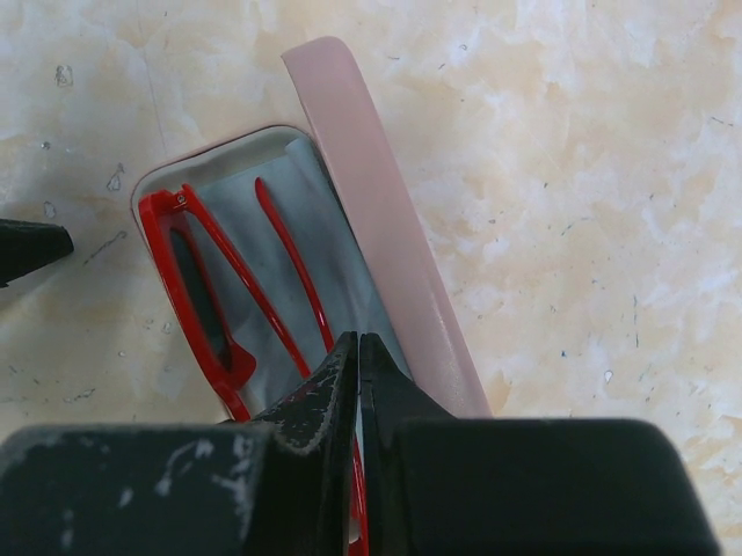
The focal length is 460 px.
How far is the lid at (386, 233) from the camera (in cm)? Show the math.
Actual span ≈ 1.4 cm
Edge pixels: (358, 245), (418, 221)
Apparent span = √((418 - 358)² + (245 - 221)²) = 65 px
Distance = focal length · actual span / apparent span = 460 · 1.4 / 65 = 9.9 cm
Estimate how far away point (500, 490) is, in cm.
3.1
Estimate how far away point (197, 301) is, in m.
0.15
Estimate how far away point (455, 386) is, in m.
0.10
